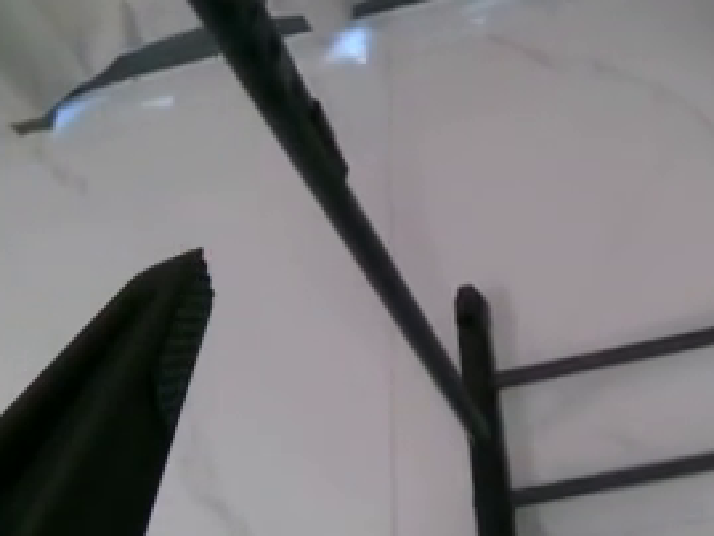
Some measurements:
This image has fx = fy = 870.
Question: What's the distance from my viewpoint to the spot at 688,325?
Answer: The depth of the spot at 688,325 is 92.0 cm.

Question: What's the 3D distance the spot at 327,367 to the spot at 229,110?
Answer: The distance of the spot at 327,367 from the spot at 229,110 is about 53.1 cm.

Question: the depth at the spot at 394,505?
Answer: The distance from the camera to the spot at 394,505 comes out to 92.4 cm.

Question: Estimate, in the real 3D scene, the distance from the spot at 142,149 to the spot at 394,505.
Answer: The actual distance between the spot at 142,149 and the spot at 394,505 is close to 76.5 cm.

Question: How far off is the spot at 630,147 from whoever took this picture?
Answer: Measured from the camera, the spot at 630,147 is 109.1 cm away.

